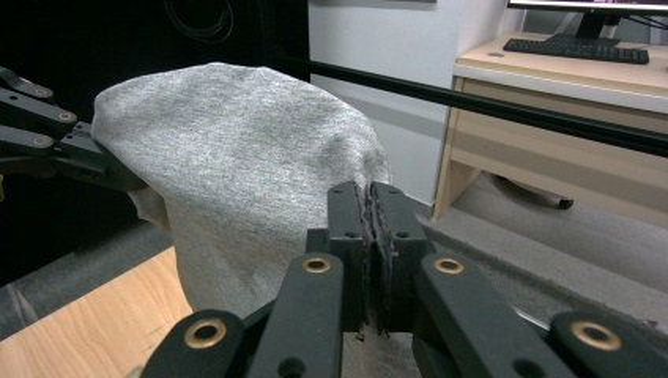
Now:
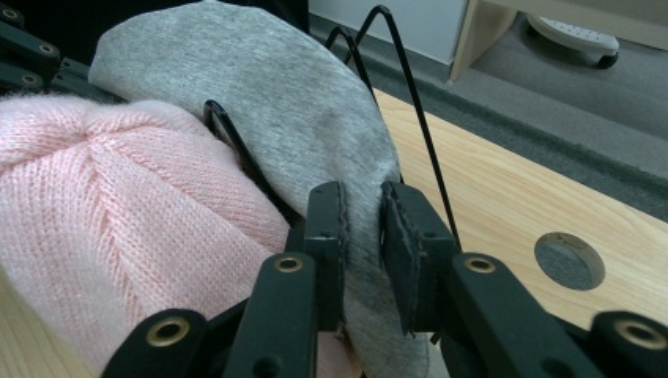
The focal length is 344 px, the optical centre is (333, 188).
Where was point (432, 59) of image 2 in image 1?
[417, 200]
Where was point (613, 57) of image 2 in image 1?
[570, 201]
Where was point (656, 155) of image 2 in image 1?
[619, 291]
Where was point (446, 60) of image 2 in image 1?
[429, 202]
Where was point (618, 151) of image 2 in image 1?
[585, 288]
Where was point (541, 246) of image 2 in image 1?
out of view
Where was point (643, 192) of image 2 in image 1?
hidden
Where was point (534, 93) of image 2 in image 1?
[507, 231]
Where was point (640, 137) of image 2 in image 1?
[603, 274]
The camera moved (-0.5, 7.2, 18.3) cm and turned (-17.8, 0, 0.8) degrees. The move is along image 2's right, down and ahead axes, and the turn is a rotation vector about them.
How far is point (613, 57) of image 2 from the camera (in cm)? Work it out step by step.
Match in image 1: (570, 201)
Lens distortion: small
With the camera's turn undone = (570, 201) rotated by (17.8, 0, -0.8) degrees = (579, 88)
Disparity in x = 579 − 613 = -34 px
Pixels from centre = 579 − 333 = 246 px
Depth = (focal length × move right − pixels from centre × move ahead) / disparity = (344 × (-0.5) − 246 × 18.3) / (-34) = (-172 − 4501.8) / (-34) = -4673.8 / (-34) = 137.5 cm
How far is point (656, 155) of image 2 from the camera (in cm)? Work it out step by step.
Match in image 1: (619, 291)
Lens distortion: small
With the camera's turn undone = (619, 291) rotated by (17.8, 0, -0.8) degrees = (608, 177)
Disparity in x = 608 − 656 = -48 px
Pixels from centre = 608 − 333 = 275 px
Depth = (focal length × move right − pixels from centre × move ahead) / disparity = (344 × (-0.5) − 275 × 18.3) / (-48) = (-172 − 5032.5) / (-48) = -5204.5 / (-48) = 108.4 cm
